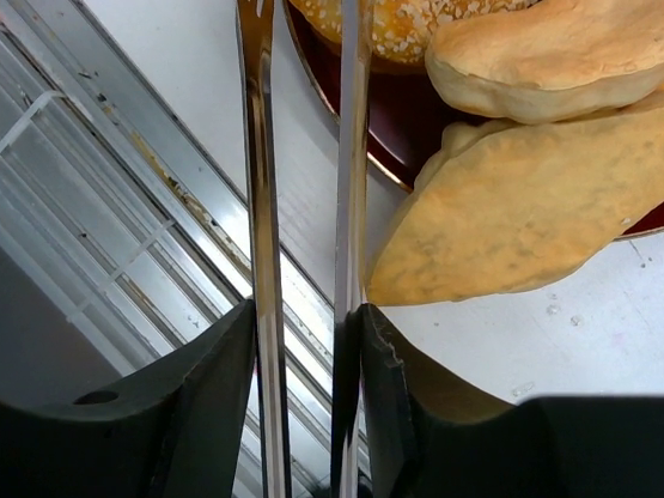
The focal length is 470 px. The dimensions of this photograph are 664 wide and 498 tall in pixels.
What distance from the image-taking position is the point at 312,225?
27.5 centimetres

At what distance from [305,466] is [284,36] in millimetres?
265

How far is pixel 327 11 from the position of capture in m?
0.179

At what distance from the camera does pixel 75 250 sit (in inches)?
11.31

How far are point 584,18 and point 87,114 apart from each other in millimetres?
257

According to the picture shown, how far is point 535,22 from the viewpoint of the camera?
16.0 cm

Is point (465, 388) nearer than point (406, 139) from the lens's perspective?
Yes

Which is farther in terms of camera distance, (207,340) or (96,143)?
(96,143)

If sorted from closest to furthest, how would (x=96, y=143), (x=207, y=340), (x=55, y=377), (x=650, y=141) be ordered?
(x=207, y=340)
(x=650, y=141)
(x=96, y=143)
(x=55, y=377)

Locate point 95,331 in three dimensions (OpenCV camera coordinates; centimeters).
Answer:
(-15.2, 5.3, 29.6)

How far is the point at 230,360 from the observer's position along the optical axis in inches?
4.18

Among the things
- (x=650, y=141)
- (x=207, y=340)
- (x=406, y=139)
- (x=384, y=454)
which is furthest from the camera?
(x=406, y=139)

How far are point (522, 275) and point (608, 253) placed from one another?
100 mm

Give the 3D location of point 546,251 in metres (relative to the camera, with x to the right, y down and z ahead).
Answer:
(0.090, 0.001, 0.198)

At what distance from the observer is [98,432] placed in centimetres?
4.5

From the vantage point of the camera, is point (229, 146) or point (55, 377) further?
point (55, 377)

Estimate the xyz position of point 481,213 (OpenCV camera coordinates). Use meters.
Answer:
(0.062, -0.015, 0.196)

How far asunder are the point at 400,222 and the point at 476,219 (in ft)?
0.105

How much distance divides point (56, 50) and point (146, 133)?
0.223 feet

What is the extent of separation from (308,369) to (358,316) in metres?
0.165

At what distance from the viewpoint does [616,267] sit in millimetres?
269

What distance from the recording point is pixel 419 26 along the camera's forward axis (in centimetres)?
17.6

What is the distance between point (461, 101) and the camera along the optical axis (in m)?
0.172
